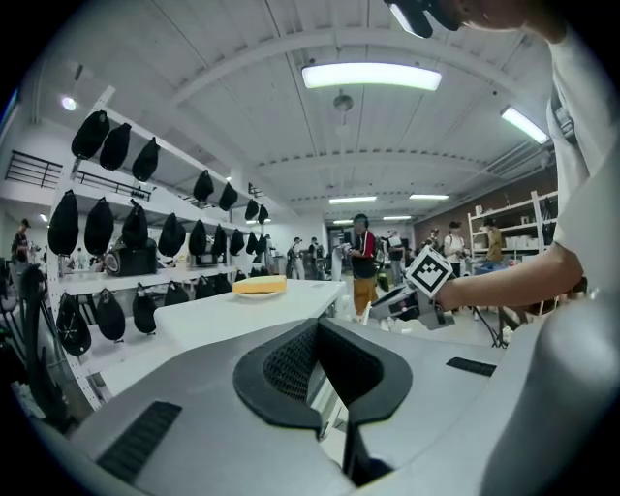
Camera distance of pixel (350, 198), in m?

3.663 meters

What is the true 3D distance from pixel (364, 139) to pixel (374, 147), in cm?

29.7 centimeters

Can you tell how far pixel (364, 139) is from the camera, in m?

2.035 meters

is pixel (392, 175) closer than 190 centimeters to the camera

no

